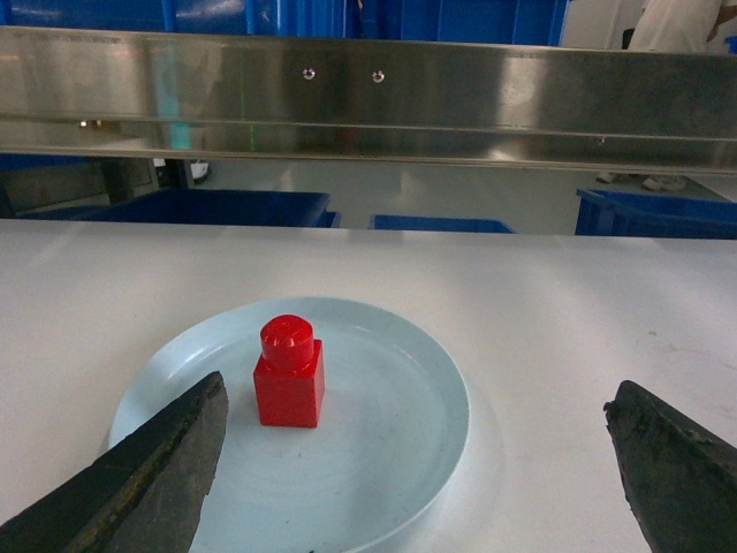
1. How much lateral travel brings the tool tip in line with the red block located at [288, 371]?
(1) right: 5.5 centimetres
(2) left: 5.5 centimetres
2
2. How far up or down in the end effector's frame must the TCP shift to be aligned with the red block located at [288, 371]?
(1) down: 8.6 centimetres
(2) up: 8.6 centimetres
1
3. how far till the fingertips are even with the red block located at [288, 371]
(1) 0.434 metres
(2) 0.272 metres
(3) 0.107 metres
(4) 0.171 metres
3
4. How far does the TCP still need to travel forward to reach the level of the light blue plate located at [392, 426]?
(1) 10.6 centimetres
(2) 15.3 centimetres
1
